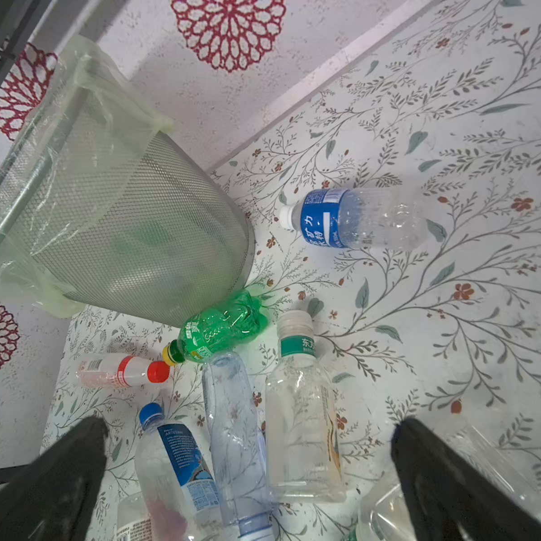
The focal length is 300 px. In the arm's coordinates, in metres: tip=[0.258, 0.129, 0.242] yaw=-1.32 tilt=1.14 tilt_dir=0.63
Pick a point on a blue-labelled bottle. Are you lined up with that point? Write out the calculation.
Blue-labelled bottle: at (322, 222)
Where the gripper would land, going straight down: (431, 453)
Gap right in the image: about -0.039 m
Gap up in the image: about 0.205 m
Image right, in the arm's axes = (cos(yaw), sin(yaw)) = (cos(-1.32), sin(-1.32)) = (0.248, -0.969)
Image up, in the arm's axes = (-sin(yaw), cos(yaw)) = (0.969, 0.248)
Move = gap right * image right + gap up * image up = -0.039 * (0.248, -0.969) + 0.205 * (0.969, 0.248) = (0.189, 0.089) m
Target = tip + move = (0.258, 0.129) + (0.189, 0.089) = (0.447, 0.218) m
Distance to move = sqrt(0.189^2 + 0.089^2) = 0.209 m
Lined up (within 0.02 m)? 0.209 >= 0.02, so no
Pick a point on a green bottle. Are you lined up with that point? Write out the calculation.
Green bottle: at (232, 322)
Where the gripper would land, going straight down: (431, 453)
Gap right in the image: about -0.176 m
Gap up in the image: about 0.132 m
Image right, in the arm's axes = (cos(yaw), sin(yaw)) = (cos(-1.32), sin(-1.32)) = (0.248, -0.969)
Image up, in the arm's axes = (-sin(yaw), cos(yaw)) = (0.969, 0.248)
Move = gap right * image right + gap up * image up = -0.176 * (0.248, -0.969) + 0.132 * (0.969, 0.248) = (0.084, 0.203) m
Target = tip + move = (0.258, 0.129) + (0.084, 0.203) = (0.342, 0.332) m
Distance to move = sqrt(0.084^2 + 0.203^2) = 0.220 m
Lined up (within 0.02 m)? 0.220 >= 0.02, so no
